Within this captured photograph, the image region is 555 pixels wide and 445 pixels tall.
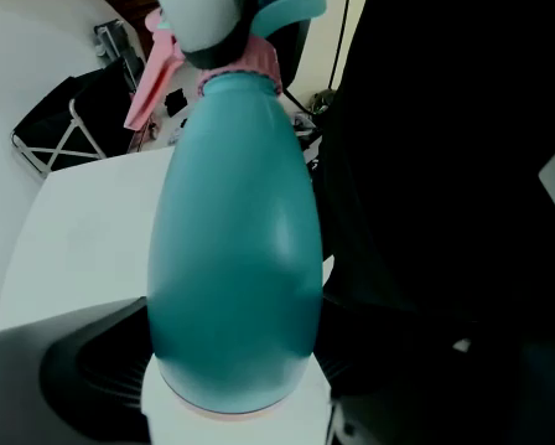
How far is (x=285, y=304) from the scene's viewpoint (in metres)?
0.068

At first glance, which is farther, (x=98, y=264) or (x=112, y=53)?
(x=112, y=53)

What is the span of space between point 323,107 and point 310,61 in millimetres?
462

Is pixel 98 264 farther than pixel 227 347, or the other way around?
pixel 98 264

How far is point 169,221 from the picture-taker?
6.1cm

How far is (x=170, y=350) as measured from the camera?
64 mm

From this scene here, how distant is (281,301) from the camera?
67 millimetres

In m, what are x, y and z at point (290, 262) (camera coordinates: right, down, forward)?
(0.005, 0.014, 0.067)

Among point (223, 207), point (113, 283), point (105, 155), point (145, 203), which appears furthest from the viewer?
point (105, 155)

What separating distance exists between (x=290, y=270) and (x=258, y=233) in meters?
0.018

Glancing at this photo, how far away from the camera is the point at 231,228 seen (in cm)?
6.0

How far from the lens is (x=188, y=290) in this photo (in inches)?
2.28

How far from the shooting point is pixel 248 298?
0.201 ft

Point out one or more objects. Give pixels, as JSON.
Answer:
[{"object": "pink collar", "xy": [245, 65]}]

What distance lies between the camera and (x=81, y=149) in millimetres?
553

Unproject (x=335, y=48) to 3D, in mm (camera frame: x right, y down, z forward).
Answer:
(628, -1586, 1355)

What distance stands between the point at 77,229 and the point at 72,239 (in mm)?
21
